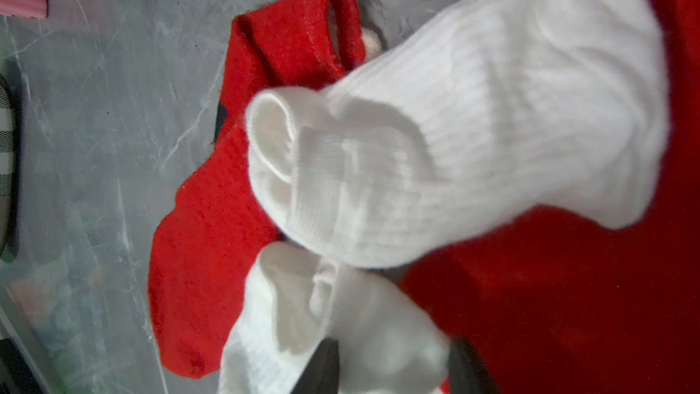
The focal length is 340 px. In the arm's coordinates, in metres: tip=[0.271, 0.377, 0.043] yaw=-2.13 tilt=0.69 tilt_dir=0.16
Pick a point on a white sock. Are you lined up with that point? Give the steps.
White sock: pixel (354, 329)
Going straight down, the gripper lands at: (385, 356)
Error right in the image ≈ -0.008 m
Error up in the image ≈ 0.007 m
Image right, in the arm's axes = (cos(yaw), sin(yaw)) = (cos(-2.13), sin(-2.13)) = (-0.531, -0.848)
Image up, in the arm's axes = (-sin(yaw), cos(yaw)) = (0.848, -0.531)
Move = error right * image right + error up * image up = -0.008 * (-0.531, -0.848) + 0.007 * (0.848, -0.531) = (0.010, 0.003) m
Target = tip + move = (0.271, 0.377) + (0.010, 0.003) = (0.281, 0.380) m
Length of the move = sqrt(0.010^2 + 0.003^2) = 0.010 m
Lined up (within 0.02 m)? 0.010 < 0.02, so yes
